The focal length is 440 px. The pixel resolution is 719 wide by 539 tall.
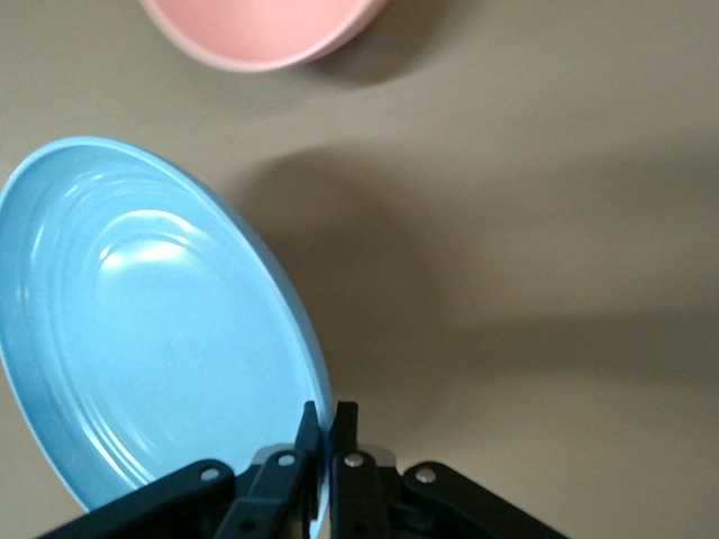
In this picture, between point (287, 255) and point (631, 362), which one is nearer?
point (631, 362)

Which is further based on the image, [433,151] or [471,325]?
[471,325]

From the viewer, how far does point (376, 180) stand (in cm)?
23.9

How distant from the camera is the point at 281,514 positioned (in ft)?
0.294

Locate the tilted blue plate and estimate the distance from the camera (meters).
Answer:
(158, 326), 0.190 meters

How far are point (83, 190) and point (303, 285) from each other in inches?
5.26

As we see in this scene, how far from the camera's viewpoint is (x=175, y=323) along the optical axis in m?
0.186

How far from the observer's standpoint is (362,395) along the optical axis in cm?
28.5

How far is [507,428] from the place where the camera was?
0.256 metres

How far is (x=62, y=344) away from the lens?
21.6 centimetres

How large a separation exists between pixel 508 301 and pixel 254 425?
0.467ft

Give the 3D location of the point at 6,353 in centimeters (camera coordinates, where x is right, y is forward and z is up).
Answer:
(-17.6, 21.3, -4.0)

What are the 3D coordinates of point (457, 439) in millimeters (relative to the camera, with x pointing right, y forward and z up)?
(59, 270, -105)

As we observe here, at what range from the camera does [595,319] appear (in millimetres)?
221

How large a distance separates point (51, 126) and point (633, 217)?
374mm

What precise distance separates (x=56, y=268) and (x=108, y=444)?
0.094 metres

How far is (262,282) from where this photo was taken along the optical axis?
6.22 inches

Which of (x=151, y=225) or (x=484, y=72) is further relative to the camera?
(x=484, y=72)
